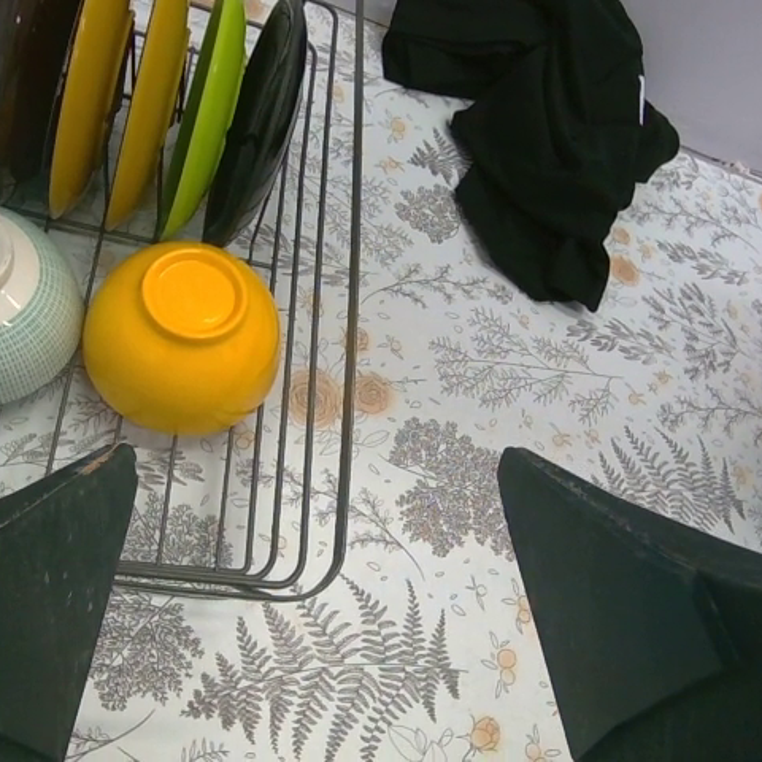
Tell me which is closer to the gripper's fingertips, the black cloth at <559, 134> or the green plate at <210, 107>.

green plate

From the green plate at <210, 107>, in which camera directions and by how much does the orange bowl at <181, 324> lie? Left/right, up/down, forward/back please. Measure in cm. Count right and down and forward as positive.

(-1.4, +10.3, +0.5)

